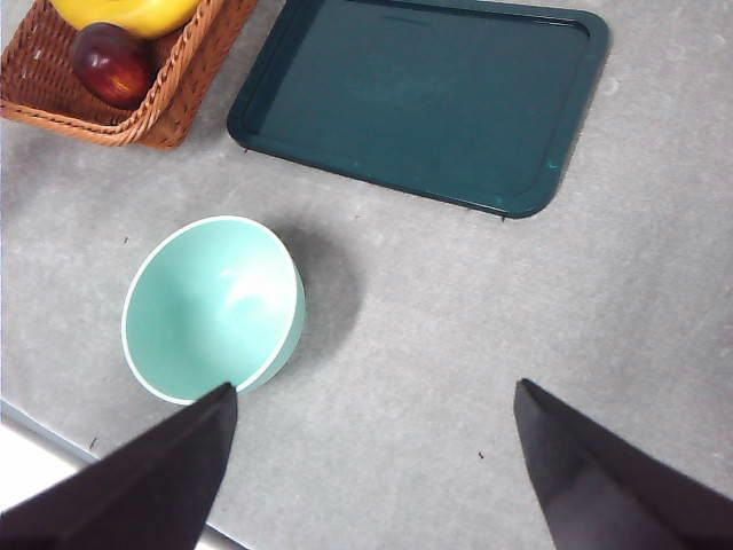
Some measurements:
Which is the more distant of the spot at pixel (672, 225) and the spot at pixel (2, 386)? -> the spot at pixel (2, 386)
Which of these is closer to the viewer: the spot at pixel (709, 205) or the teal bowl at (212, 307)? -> the spot at pixel (709, 205)
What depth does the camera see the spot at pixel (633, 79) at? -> 35.1 cm
